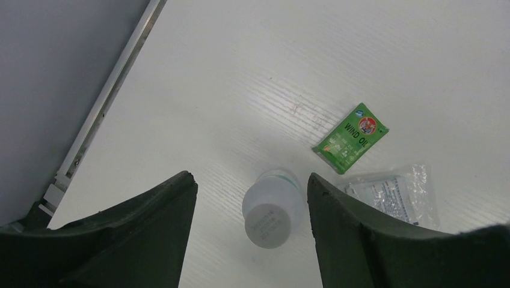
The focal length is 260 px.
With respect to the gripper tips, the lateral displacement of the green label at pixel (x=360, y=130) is 9.2 centimetres to the right.
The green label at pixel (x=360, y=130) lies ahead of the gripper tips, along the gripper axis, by 7.3 centimetres.
